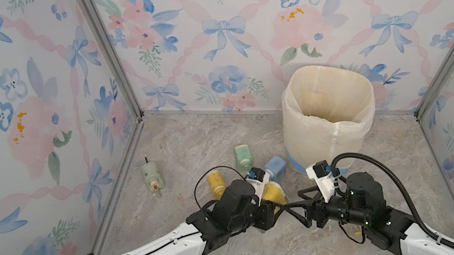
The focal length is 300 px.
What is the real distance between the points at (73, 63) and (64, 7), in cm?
14.8
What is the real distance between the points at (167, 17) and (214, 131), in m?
0.436
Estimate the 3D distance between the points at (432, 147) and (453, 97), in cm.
21.5
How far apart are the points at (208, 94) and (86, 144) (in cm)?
47.9
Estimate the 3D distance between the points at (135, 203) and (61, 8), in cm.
60.2
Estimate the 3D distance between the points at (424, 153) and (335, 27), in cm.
57.4
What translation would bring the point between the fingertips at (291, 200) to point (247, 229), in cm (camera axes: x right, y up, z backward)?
-11.0, -6.1, 5.6
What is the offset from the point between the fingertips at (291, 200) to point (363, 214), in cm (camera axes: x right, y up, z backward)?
13.6, -0.1, 15.0
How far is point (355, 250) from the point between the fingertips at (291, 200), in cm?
28.8
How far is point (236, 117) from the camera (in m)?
1.221
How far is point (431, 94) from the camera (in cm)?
117.3
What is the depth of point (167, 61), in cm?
107.7
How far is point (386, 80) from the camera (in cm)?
114.9
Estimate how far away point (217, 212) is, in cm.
64.4
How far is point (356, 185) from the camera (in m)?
0.615
